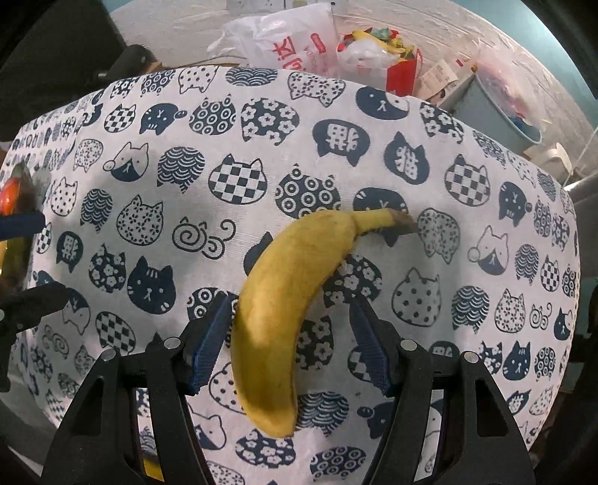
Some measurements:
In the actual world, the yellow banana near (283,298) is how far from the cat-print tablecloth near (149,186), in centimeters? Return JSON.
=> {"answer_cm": 13}
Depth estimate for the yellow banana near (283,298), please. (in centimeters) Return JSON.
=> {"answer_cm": 11}
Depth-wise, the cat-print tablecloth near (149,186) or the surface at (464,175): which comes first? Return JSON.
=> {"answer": "surface at (464,175)"}
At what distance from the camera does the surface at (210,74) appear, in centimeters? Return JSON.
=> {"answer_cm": 15}
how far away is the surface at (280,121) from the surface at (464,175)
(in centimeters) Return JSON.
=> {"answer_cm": 14}
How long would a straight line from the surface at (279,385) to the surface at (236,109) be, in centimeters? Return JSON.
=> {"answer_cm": 18}
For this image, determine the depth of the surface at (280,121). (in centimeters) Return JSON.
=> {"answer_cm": 14}
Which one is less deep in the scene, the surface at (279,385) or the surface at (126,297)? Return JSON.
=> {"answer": "surface at (279,385)"}
